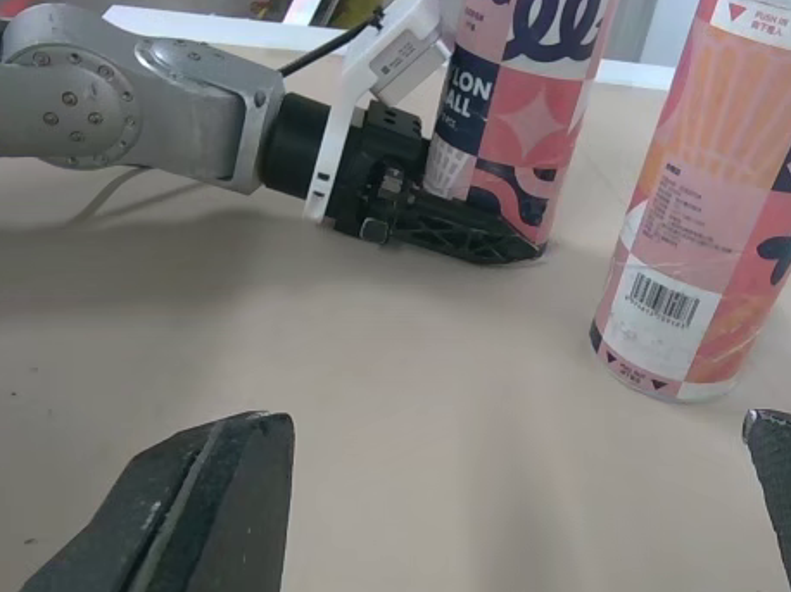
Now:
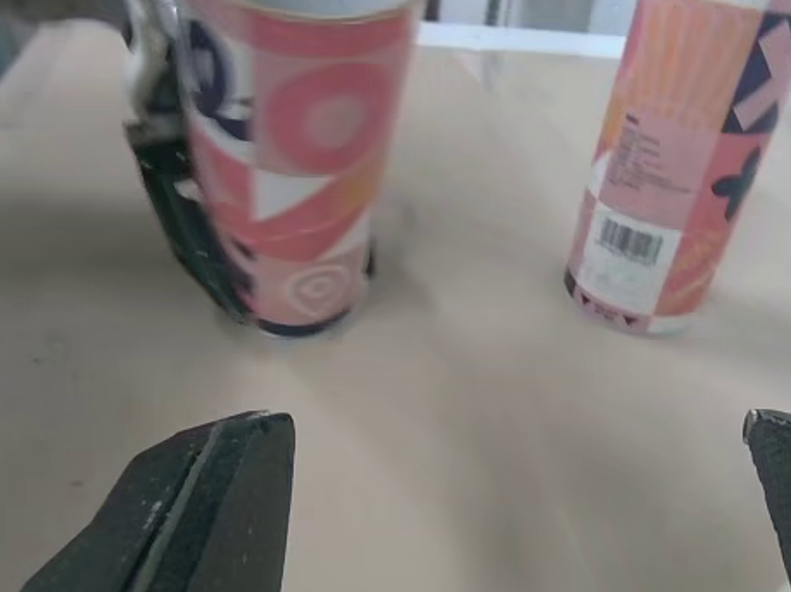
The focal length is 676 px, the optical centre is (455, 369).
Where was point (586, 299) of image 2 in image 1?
[611, 357]
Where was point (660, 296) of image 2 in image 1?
[693, 361]
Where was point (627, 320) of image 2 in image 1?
[655, 384]
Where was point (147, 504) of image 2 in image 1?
on the gripper
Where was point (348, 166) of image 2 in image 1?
moved
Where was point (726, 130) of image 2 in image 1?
[777, 187]
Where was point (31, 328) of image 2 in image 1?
[11, 355]
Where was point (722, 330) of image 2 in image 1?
[760, 400]
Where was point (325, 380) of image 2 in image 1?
[315, 434]
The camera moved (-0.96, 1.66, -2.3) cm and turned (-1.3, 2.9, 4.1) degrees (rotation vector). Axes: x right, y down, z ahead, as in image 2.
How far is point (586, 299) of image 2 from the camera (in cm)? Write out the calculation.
In image 1: (611, 357)
Lens distortion: small
With the camera's turn undone = (611, 357) rotated by (1.3, -2.9, -4.1) degrees = (574, 332)
Shift in y = 332 - 299 = 33 px
Pixels from centre = 332 - 369 = -37 px
Depth = (focal length · move down - pixels from centre · move ahead) / shift = (676 · 1.66 - (-37) · (-2.3)) / 33 = (1122.16 - 85.1) / 33 = 1037.06 / 33 = 31.4 cm
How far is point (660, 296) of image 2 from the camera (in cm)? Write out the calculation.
In image 1: (693, 361)
Lens distortion: small
With the camera's turn undone = (693, 361) rotated by (1.3, -2.9, -4.1) degrees = (654, 330)
Shift in y = 330 - 296 = 34 px
Pixels from centre = 330 - 369 = -39 px
Depth = (focal length · move down - pixels from centre · move ahead) / shift = (676 · 1.66 - (-39) · (-2.3)) / 34 = (1122.16 - 89.7) / 34 = 1032.46 / 34 = 30.4 cm
